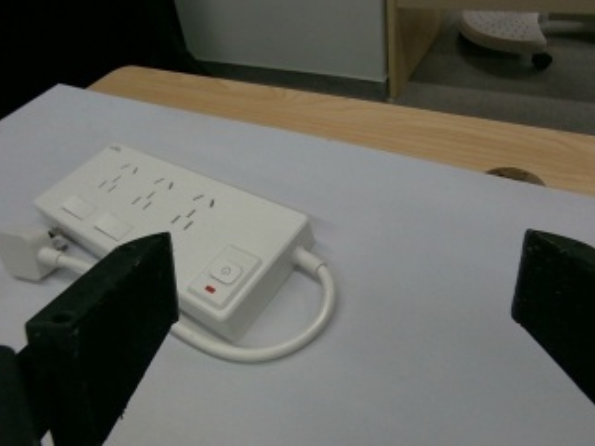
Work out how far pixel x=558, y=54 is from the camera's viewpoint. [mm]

roughly 1509 mm

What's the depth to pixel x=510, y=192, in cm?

roughly 27.3 cm

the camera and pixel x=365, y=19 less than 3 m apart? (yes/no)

yes

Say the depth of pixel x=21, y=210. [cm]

roughly 36.2 cm

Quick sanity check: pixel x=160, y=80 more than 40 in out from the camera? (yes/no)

no

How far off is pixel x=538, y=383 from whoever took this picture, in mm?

roughly 188 mm

